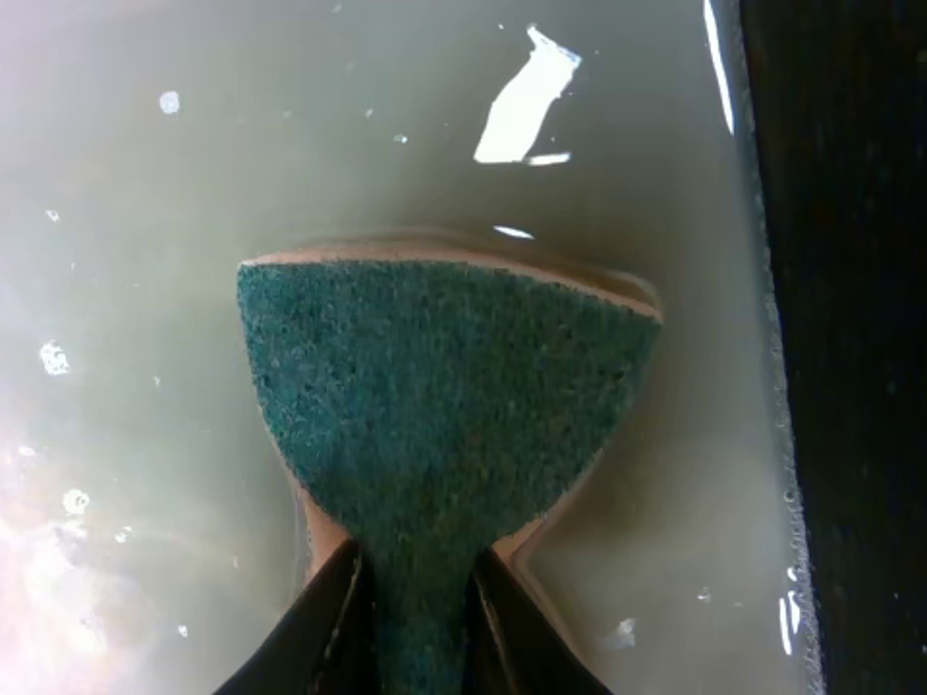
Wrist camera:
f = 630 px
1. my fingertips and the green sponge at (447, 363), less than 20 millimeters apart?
No.
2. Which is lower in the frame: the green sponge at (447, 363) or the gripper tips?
The gripper tips.
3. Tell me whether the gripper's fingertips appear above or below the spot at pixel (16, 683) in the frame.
Above.
